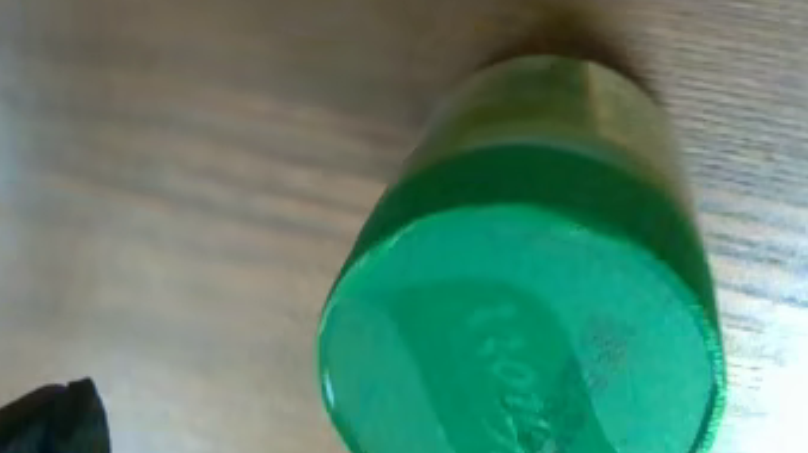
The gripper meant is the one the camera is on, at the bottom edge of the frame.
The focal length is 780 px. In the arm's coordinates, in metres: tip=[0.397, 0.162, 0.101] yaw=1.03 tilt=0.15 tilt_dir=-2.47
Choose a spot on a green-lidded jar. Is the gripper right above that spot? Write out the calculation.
Green-lidded jar: pixel (525, 346)
Spot straight below the gripper: (489, 324)
Offset right in the image ≈ 0.005 m
Offset up in the image ≈ -0.003 m
Image right, in the arm's axes = (cos(yaw), sin(yaw)) = (cos(1.03), sin(1.03)) = (0.515, 0.857)
Image up, in the arm's axes = (-sin(yaw), cos(yaw)) = (-0.857, 0.515)
Move = offset right × image right + offset up × image up = 0.005 × (0.515, 0.857) + (-0.003) × (-0.857, 0.515) = (0.005, 0.003) m
Target = tip + move = (0.397, 0.162) + (0.005, 0.003) = (0.402, 0.165) m
Distance to move = √(0.005² + 0.003²) = 0.006 m
Lined up (within 0.02 m)? 0.006 < 0.02, so yes
